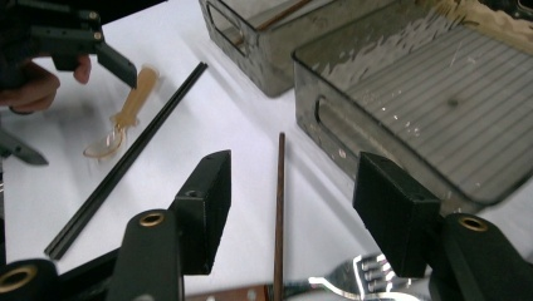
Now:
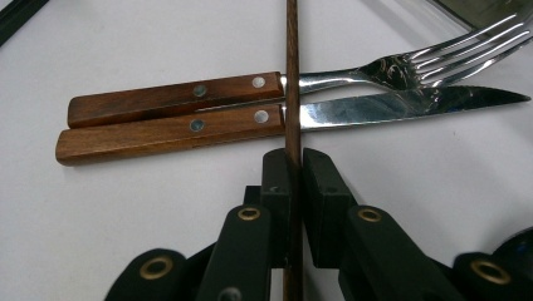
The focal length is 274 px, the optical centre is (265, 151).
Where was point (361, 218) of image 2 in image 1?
on the gripper
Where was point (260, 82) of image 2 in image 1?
[252, 296]
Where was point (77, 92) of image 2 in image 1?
hidden
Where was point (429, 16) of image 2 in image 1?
hidden
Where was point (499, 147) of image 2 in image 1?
out of view
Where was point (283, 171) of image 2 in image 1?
out of view
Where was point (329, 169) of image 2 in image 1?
on the gripper
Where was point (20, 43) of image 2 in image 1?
[82, 242]
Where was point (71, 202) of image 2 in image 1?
out of view
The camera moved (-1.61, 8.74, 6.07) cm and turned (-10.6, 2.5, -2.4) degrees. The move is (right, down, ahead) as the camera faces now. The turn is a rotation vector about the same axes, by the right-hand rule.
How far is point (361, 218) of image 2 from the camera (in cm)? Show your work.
Match in image 1: it moves with the camera, so can't triangulate
Depth: about 6.6 cm
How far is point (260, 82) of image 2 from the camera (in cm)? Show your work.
Match in image 1: (252, 296)
Lens distortion: small
Corrected for the turn = (252, 296) rotated by (10.6, -2.5, 2.4) degrees = (237, 236)
Shift in y = 236 - 82 = 154 px
Pixels from centre = 236 - 151 = 85 px
Depth = (focal length * move down - pixels from centre * move ahead) / shift = (274 * 8.74 - 85 * 6.07) / 154 = (2394.76 - 515.95) / 154 = 1878.81 / 154 = 12.2 cm
